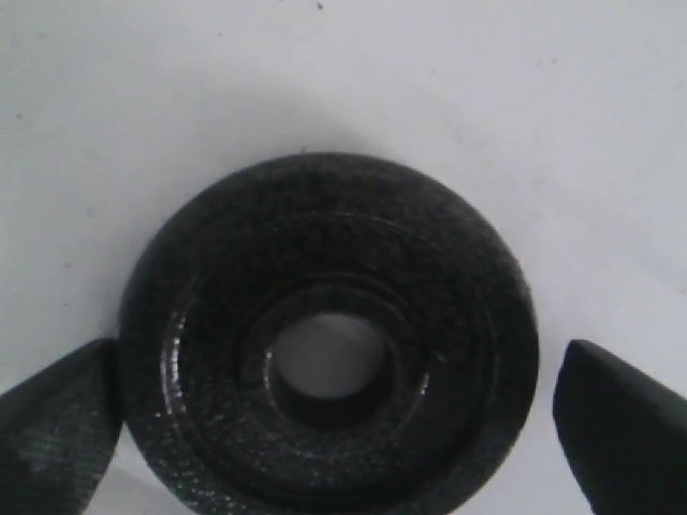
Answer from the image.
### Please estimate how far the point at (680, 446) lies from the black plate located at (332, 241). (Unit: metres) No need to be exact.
0.07 m

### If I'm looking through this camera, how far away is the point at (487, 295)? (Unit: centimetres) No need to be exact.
11 cm

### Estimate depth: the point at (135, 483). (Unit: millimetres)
123 mm

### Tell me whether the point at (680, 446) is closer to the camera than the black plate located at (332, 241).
Yes

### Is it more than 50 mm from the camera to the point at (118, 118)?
Yes

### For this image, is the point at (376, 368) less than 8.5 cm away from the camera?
No

